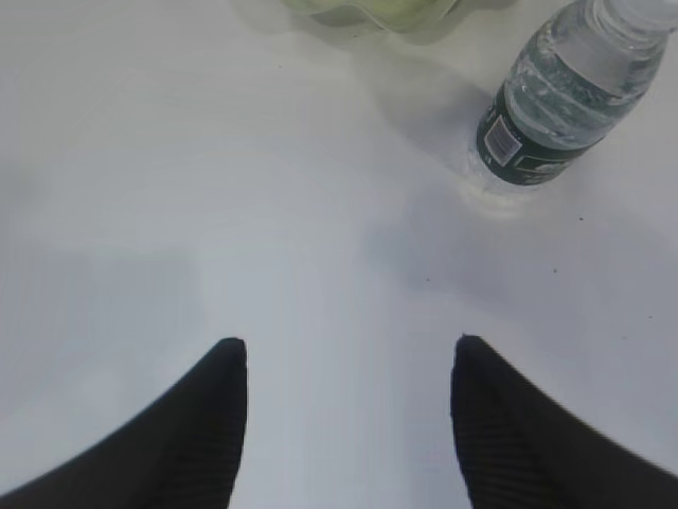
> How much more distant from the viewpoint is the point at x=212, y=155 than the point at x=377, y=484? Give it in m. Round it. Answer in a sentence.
That's about 0.05m.
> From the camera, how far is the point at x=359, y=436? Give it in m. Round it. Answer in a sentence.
That's 0.31m.
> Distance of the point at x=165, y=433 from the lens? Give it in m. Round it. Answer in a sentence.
I'd estimate 0.08m.
